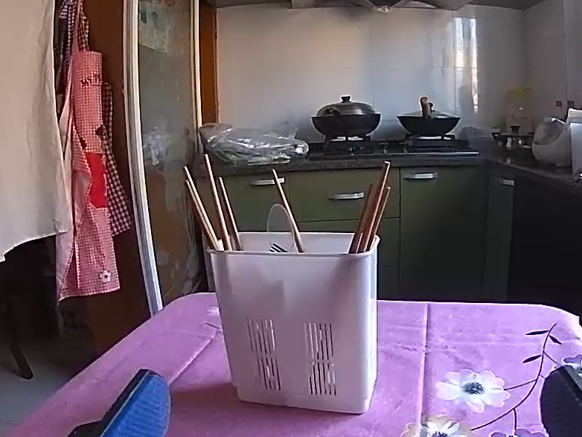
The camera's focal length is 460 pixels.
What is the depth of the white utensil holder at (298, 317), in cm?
41.0
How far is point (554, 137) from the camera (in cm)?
153.0
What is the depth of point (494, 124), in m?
2.41
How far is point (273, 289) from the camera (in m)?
0.38
